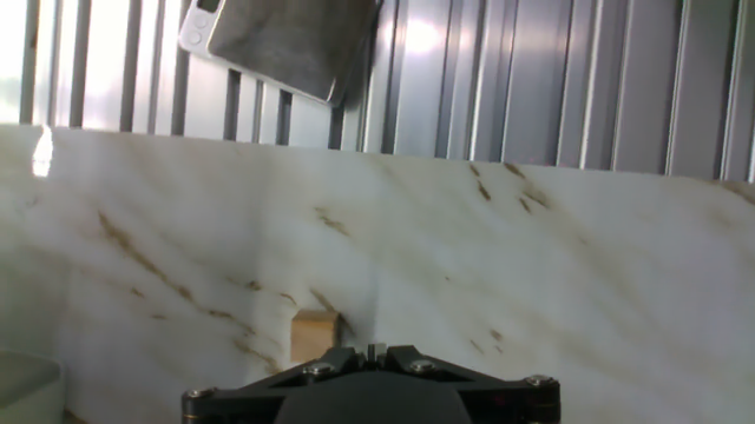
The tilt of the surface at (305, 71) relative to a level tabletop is 1°.
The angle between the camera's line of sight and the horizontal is 86°.
